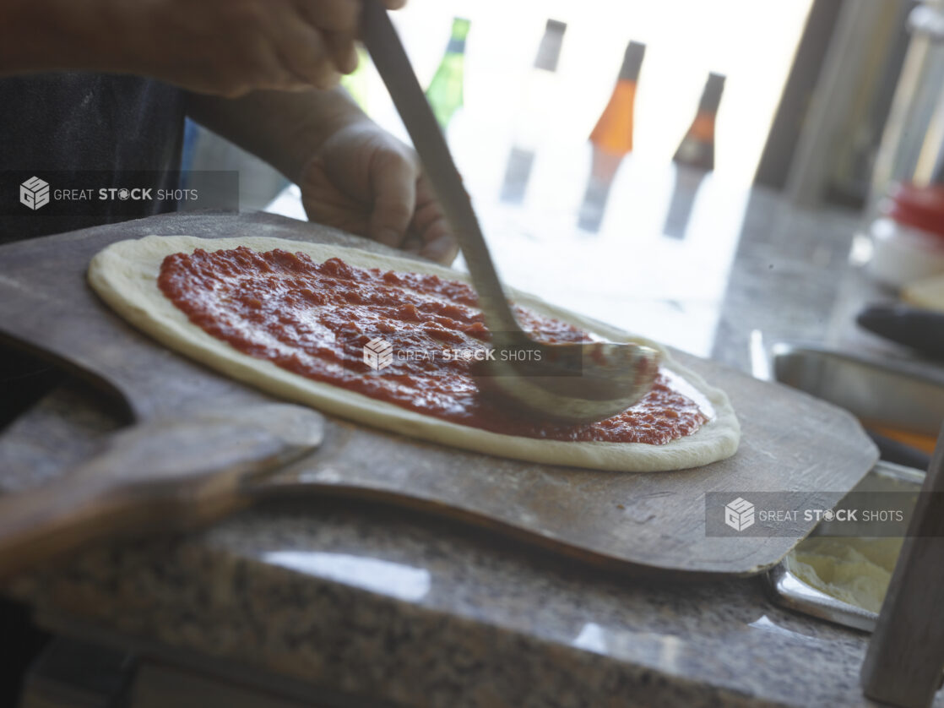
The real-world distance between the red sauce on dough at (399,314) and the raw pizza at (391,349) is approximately 45 mm.
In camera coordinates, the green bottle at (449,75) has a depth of 1241 mm.
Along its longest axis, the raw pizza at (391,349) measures 332 mm.
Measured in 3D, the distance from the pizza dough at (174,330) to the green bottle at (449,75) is 696 mm.
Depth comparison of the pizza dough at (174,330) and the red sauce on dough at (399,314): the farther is the red sauce on dough.
